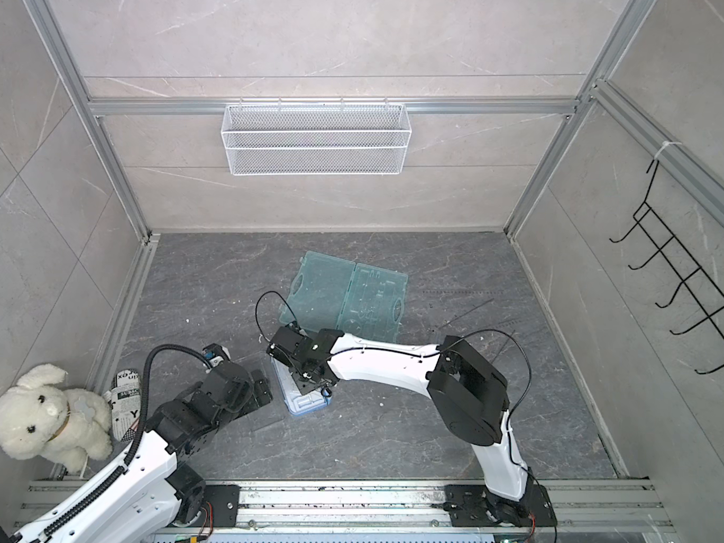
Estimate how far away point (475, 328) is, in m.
1.012
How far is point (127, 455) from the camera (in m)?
0.509
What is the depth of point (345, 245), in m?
1.200
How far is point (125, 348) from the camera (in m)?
0.980
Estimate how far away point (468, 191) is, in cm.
116.2
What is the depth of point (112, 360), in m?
0.975
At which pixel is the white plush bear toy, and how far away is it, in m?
(77, 428), 0.762 m
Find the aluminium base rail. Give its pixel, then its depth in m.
(264, 506), 0.765 m
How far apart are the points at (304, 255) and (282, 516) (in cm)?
65.9
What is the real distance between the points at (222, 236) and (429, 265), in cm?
64.2
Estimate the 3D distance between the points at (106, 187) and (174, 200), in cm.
18.7
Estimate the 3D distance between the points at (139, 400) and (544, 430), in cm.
89.9
